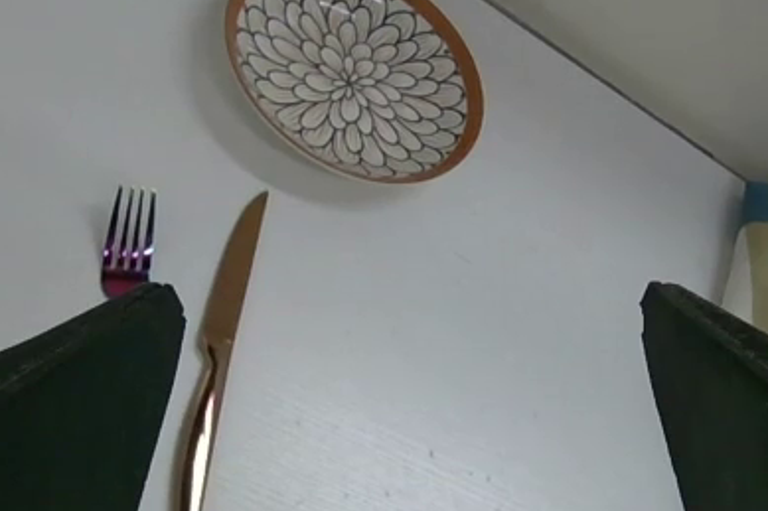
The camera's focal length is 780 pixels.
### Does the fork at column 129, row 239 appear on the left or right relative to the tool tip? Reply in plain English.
Horizontally, the fork at column 129, row 239 is offset from the gripper to the left.

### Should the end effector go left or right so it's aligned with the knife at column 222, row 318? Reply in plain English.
To center on the knife at column 222, row 318, the arm must translate left.

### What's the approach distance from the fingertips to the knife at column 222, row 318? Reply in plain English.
The fingertips would draw level with the knife at column 222, row 318 after a forward move of 16.0cm.

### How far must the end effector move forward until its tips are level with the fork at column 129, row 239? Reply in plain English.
Only counting the approach direction, the fork at column 129, row 239 is forward of the fingertip plane by 19.1cm.

